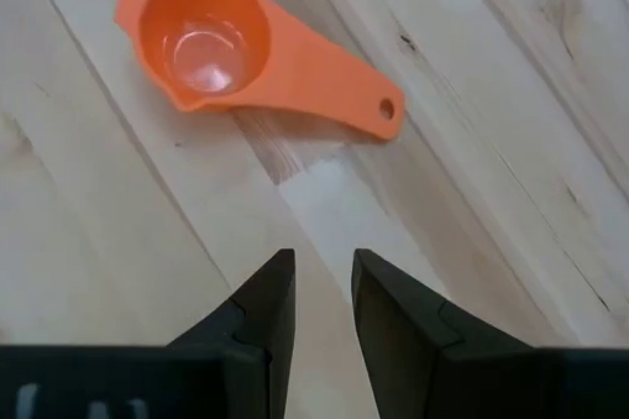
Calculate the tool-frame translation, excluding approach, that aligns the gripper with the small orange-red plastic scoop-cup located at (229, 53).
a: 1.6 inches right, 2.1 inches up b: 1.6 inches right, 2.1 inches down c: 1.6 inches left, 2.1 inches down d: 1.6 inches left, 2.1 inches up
d
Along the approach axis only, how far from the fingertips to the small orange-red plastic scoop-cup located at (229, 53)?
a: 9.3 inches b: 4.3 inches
b
